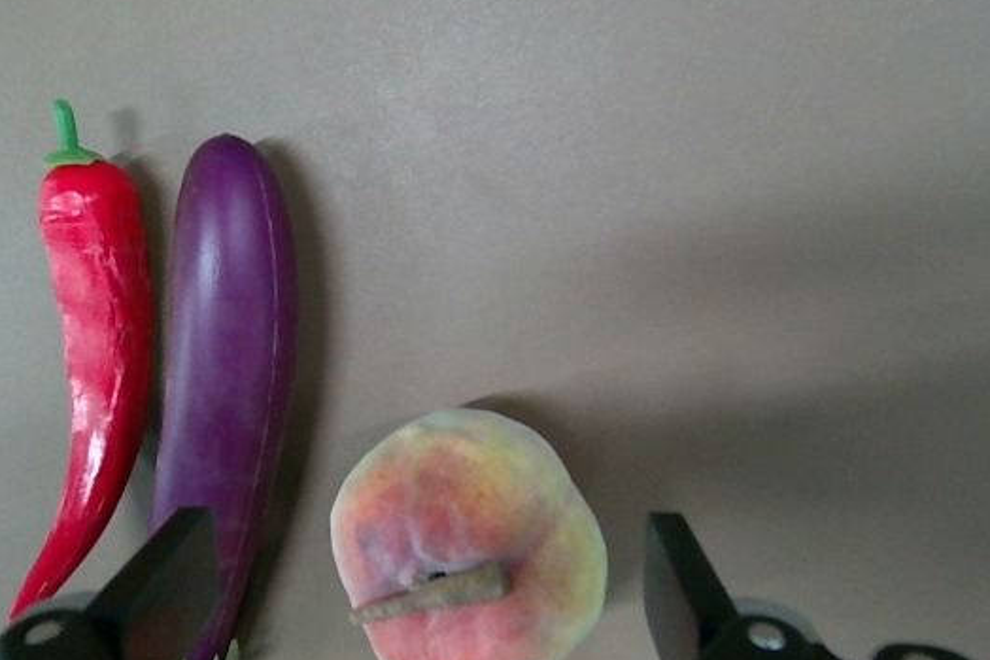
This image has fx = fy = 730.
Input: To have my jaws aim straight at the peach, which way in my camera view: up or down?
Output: down
